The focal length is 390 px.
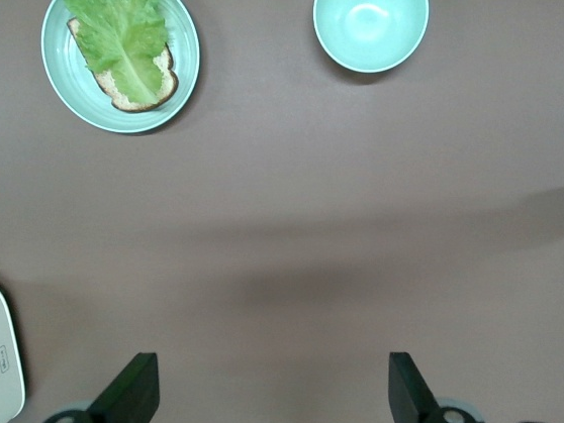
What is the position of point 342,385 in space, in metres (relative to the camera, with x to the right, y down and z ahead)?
(0.093, 0.268, 0.597)

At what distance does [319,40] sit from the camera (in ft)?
1.535

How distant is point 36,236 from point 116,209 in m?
0.127

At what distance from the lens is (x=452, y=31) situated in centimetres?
50.1

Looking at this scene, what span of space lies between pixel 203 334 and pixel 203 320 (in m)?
0.023

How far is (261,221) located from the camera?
558 millimetres

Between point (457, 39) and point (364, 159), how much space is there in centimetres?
19.6

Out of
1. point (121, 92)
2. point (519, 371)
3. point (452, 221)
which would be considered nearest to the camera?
point (121, 92)

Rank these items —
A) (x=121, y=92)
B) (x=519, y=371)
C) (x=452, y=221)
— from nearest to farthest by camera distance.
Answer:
(x=121, y=92), (x=452, y=221), (x=519, y=371)

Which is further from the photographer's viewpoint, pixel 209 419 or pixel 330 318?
pixel 209 419

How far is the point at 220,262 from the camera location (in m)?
0.572

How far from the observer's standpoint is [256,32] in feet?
1.686

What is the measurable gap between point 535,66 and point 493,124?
0.298 feet

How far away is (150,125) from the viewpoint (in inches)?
20.42

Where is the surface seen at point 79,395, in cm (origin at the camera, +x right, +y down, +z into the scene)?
(-31.7, 28.8, 62.1)

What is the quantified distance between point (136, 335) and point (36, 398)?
19.8cm

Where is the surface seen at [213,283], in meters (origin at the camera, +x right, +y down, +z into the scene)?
(-0.099, 0.105, 0.578)

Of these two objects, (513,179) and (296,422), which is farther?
(296,422)

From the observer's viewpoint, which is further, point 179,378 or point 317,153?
point 179,378

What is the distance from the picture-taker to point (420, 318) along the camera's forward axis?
1.878 feet

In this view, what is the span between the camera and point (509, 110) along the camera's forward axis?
0.514 metres

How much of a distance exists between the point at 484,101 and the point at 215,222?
1.327 ft

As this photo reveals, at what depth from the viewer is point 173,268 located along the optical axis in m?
0.576
